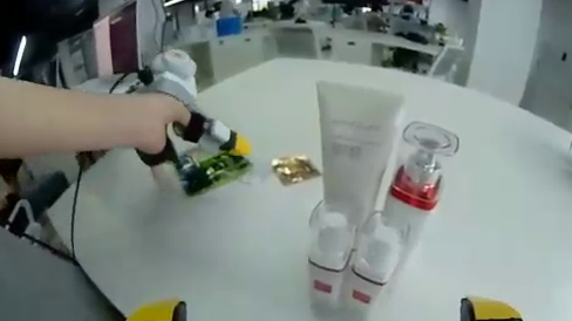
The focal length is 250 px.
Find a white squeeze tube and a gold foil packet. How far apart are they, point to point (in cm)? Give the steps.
White squeeze tube: pixel (359, 117), depth ~ 16.1 cm
Gold foil packet: pixel (292, 169), depth ~ 39.6 cm
Gap across the image ~ 7.4 cm
Depth gap = 39.6 - 16.1 = 23.5 cm
Straight-line distance = sqrt(gap across the image**2 + depth gap**2) = sqrt(7.4**2 + 23.5**2) = 24.6 cm
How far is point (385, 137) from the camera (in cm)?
16.4
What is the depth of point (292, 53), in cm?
188.7
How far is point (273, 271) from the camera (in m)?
0.26
